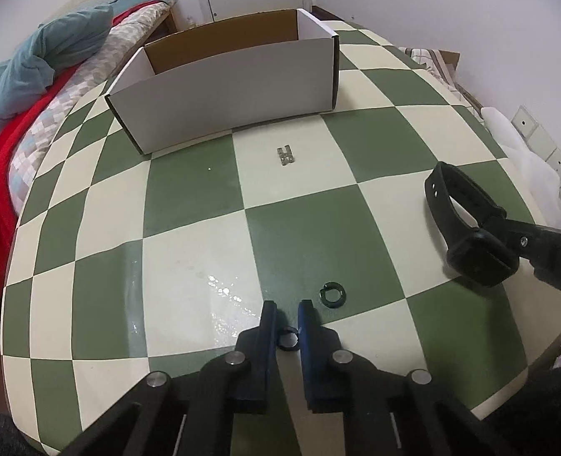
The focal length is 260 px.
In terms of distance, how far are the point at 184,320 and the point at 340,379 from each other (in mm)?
97

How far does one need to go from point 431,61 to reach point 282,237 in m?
0.792

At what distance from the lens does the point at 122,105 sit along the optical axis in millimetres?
154

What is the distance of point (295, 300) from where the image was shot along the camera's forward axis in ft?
0.435

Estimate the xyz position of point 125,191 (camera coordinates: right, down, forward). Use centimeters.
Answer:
(-13.1, -3.2, 18.7)

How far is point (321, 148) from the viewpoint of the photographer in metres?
0.184

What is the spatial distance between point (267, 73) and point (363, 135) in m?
0.088

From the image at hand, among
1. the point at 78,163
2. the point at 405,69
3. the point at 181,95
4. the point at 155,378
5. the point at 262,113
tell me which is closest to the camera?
the point at 155,378

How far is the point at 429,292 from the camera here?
4.93 inches

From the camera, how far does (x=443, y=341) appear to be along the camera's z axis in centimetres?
11.1

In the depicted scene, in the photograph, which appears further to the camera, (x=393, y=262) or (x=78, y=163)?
(x=78, y=163)

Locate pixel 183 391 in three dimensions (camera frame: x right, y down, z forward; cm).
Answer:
(-3.1, 5.1, 6.4)

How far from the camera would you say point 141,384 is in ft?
0.195

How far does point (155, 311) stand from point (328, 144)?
168 millimetres

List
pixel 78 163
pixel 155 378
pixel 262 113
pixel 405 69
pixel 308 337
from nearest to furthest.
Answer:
pixel 155 378
pixel 308 337
pixel 262 113
pixel 78 163
pixel 405 69

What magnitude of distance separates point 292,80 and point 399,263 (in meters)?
0.152

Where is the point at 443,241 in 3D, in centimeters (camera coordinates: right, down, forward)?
(10.3, 0.7, 13.9)

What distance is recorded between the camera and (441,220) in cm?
12.0

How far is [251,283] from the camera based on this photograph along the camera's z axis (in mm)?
140

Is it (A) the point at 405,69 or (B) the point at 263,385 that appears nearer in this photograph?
(B) the point at 263,385

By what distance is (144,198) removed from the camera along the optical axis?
179mm

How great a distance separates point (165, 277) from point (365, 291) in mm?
120

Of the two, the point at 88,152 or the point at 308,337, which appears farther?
the point at 88,152
